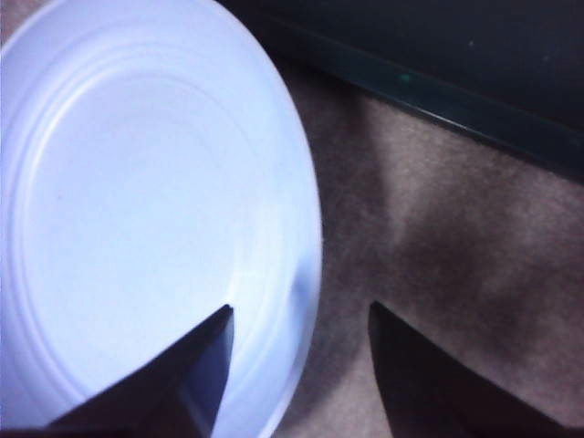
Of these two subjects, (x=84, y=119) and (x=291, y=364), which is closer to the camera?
(x=291, y=364)

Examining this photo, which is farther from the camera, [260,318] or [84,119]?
[84,119]

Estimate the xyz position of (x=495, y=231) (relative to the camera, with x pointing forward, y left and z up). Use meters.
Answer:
(0.118, -0.056, -0.004)

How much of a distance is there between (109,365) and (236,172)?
0.106m

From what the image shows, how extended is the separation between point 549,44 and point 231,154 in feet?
0.342

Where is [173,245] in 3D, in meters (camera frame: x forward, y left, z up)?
(0.165, 0.050, -0.011)

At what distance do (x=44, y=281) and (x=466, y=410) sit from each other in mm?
203

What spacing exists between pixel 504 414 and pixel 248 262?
99mm

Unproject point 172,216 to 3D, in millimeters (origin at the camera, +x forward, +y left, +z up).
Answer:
(166, 51, 0)

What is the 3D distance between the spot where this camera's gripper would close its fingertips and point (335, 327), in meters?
0.021

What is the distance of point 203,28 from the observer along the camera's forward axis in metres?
0.149

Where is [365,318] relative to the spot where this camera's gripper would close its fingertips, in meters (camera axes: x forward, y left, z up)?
(0.011, -0.021, -0.003)

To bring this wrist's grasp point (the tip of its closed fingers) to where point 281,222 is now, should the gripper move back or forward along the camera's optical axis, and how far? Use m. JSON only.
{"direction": "forward", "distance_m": 0.020}

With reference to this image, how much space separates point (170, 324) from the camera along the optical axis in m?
0.165

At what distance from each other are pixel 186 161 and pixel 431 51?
3.81 inches

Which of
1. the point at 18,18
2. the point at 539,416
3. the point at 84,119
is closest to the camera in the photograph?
the point at 539,416

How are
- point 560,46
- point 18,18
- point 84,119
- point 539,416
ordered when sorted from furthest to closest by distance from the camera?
point 18,18, point 84,119, point 560,46, point 539,416

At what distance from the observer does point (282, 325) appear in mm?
140

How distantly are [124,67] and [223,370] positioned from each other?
0.449 ft

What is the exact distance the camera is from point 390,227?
5.15 inches

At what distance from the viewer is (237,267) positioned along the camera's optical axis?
0.152m

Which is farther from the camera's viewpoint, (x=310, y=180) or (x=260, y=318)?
(x=260, y=318)

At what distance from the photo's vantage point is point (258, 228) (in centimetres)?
14.8

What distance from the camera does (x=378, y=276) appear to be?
0.435 ft

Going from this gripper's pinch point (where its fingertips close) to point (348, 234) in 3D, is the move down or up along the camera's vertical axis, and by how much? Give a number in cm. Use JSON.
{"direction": "up", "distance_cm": 2.4}

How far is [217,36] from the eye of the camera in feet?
0.480

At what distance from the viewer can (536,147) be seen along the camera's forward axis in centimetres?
11.0
